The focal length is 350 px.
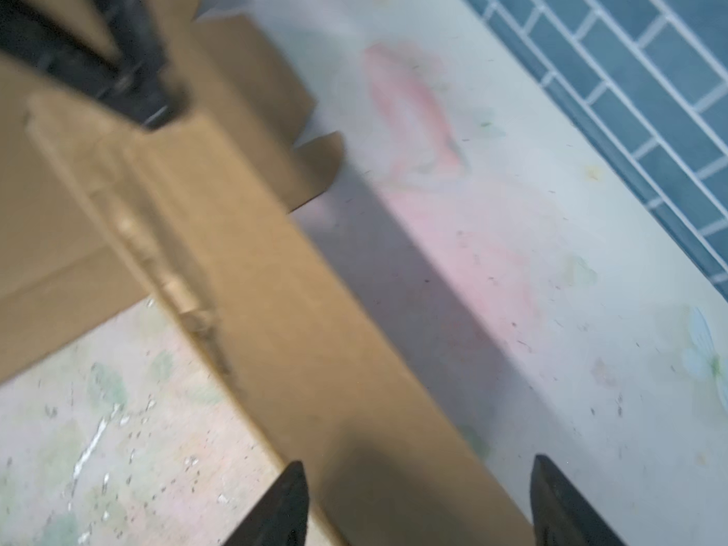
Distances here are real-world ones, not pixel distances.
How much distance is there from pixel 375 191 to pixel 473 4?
364 millimetres

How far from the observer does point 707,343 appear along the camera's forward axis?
0.36m

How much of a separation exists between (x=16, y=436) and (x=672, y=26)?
636mm

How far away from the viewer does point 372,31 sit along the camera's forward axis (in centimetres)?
41.7

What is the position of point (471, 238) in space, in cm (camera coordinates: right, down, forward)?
(11.2, -3.2, 34.8)

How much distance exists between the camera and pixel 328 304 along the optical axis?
133 mm

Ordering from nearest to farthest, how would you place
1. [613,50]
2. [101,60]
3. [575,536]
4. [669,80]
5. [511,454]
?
[575,536] → [101,60] → [511,454] → [669,80] → [613,50]

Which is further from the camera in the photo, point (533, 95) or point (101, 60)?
point (533, 95)

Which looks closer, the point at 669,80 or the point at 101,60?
the point at 101,60

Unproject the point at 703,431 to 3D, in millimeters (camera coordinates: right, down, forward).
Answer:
(357, 156, 319)

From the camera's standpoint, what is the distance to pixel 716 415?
32.8cm

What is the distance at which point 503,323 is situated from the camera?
32.3 cm

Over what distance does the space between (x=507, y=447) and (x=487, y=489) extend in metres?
0.20

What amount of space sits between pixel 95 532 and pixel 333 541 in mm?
214

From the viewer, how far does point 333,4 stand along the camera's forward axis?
419mm

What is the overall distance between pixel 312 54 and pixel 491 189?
0.23 meters

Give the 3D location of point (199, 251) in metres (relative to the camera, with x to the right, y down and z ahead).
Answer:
(-0.055, -0.007, 0.131)

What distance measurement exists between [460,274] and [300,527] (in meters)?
0.27

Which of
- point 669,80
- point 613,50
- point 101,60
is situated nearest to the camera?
point 101,60

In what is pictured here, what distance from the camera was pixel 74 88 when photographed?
133mm

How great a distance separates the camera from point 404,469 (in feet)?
0.38

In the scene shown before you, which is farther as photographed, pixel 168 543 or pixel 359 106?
pixel 359 106

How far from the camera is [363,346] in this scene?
0.13 meters
